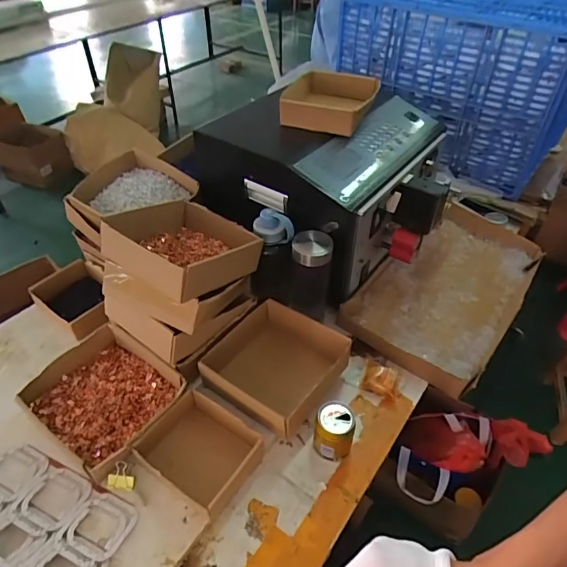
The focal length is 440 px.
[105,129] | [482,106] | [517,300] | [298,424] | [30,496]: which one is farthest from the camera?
[105,129]

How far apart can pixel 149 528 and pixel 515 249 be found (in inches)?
37.78

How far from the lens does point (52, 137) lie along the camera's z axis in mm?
2158

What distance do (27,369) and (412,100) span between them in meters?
1.078

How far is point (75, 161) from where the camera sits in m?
2.261

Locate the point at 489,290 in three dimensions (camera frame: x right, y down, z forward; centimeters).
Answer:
(46.0, 1.5, 98.9)

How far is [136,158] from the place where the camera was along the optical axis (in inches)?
38.28

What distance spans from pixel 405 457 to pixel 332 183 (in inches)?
28.10

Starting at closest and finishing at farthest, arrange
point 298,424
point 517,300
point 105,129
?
point 298,424, point 517,300, point 105,129

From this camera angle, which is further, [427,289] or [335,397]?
[427,289]

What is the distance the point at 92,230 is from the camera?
90.6 centimetres

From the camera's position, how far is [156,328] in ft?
2.440

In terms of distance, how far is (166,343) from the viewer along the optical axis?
2.446 ft

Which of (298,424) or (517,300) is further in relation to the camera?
(517,300)

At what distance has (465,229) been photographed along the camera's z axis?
1093 mm

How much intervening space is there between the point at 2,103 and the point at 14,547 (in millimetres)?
2372

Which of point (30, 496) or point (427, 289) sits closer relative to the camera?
point (30, 496)

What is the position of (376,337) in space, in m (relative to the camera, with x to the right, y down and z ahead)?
(0.178, 0.104, 0.850)

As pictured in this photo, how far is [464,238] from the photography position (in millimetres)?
1078

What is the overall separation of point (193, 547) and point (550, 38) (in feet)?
3.927

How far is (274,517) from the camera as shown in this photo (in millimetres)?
663

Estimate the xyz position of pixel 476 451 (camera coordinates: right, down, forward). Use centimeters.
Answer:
(46.0, 40.1, 105.5)

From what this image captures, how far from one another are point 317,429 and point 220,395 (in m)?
0.190
